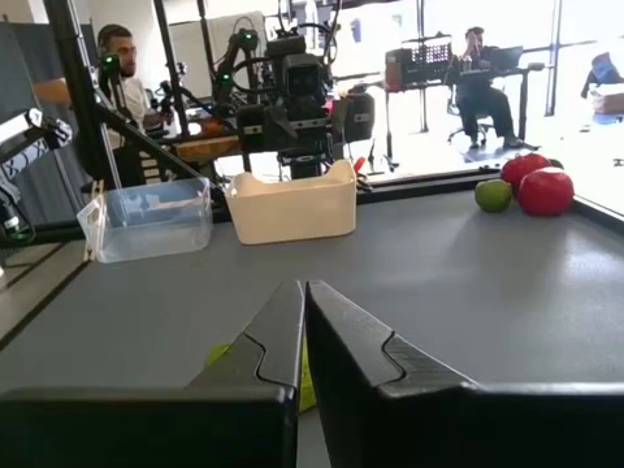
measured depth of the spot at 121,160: 86.9 cm
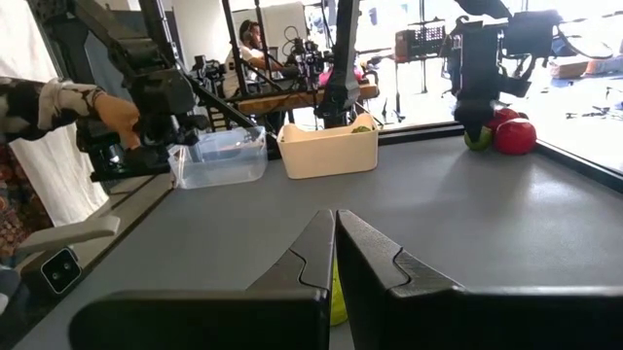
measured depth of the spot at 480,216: 41.7 cm
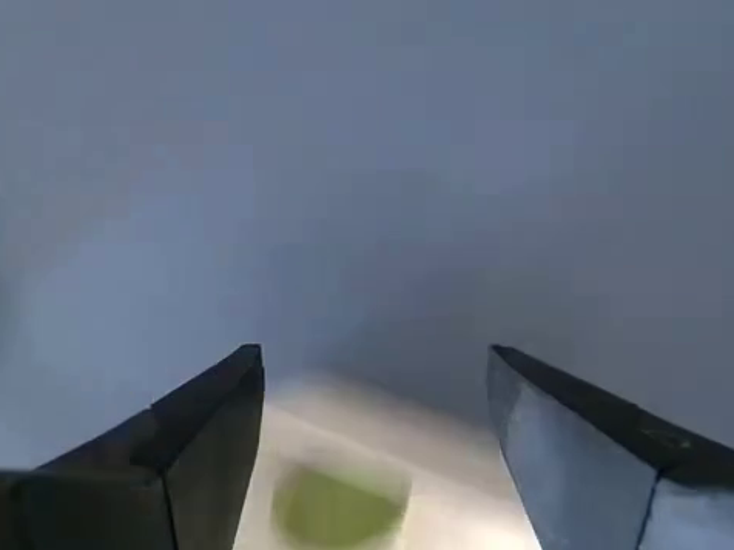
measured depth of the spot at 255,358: 9.6 cm
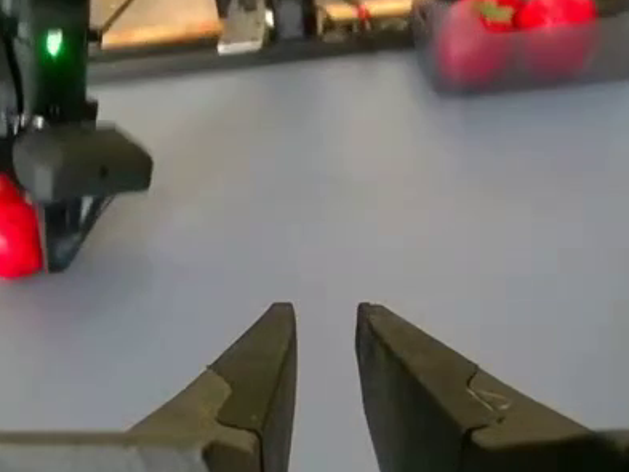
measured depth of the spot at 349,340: 27.9 cm
